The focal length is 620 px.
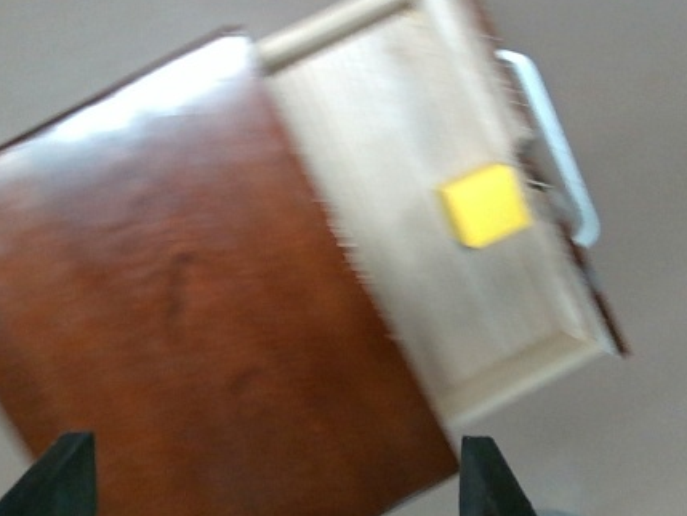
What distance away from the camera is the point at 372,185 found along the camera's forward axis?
49.7 cm

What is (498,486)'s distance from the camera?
12.7cm

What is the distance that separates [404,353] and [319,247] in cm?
9.4

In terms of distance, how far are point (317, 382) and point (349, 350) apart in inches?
1.21

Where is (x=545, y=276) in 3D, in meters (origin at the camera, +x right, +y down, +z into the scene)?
(0.165, 0.014, 0.517)

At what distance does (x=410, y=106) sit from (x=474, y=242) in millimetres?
119

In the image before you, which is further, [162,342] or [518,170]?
[518,170]

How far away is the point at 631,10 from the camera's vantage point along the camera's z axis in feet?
2.007

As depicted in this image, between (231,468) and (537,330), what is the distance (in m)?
0.277

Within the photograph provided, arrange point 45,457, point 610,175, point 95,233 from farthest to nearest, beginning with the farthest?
point 610,175 → point 95,233 → point 45,457

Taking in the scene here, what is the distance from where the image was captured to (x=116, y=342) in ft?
1.327

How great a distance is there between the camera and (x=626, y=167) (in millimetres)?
641

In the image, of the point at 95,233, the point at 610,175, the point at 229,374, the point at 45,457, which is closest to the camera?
the point at 45,457

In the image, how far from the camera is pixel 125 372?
409mm

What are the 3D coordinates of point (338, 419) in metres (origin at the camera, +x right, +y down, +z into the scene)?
(-0.004, 0.109, 0.432)

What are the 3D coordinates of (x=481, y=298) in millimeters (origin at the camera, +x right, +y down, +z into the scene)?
(115, 33, 527)

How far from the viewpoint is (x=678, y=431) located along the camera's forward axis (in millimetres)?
702

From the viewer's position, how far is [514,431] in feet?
2.231

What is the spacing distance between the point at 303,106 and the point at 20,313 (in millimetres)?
249

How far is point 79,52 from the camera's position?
55.9cm

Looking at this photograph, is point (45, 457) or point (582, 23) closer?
point (45, 457)

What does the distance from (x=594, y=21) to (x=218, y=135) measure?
0.428 metres

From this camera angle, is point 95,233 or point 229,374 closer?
point 95,233
